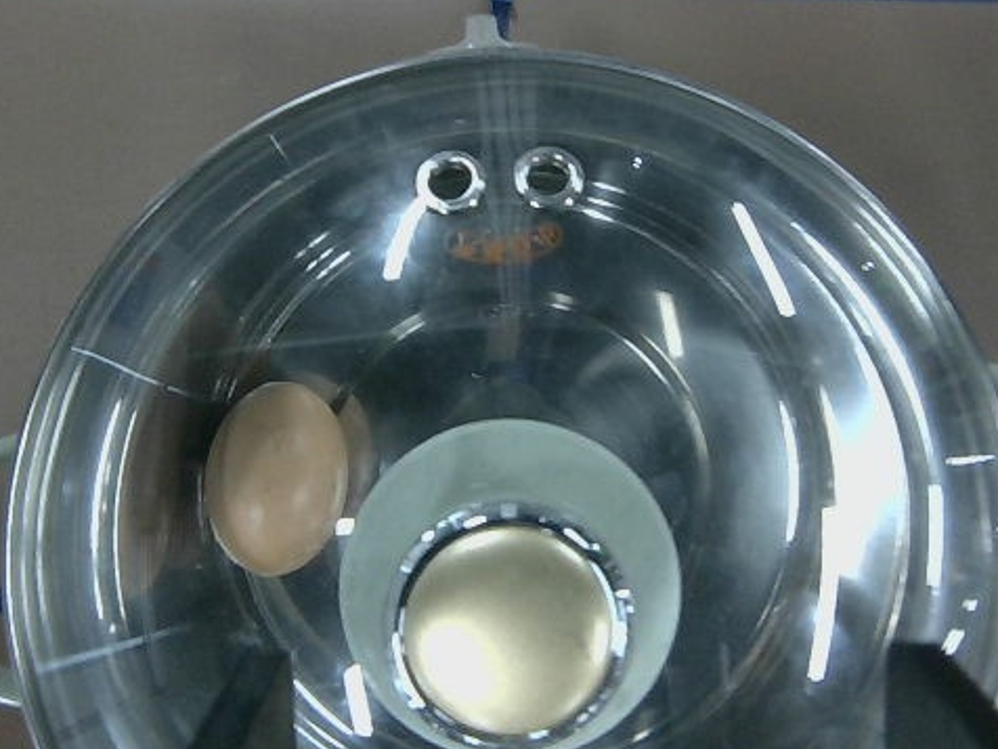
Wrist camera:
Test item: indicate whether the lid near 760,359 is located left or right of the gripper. Right
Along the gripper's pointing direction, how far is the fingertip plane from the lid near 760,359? 13.1 centimeters
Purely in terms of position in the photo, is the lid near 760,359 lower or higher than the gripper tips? Higher
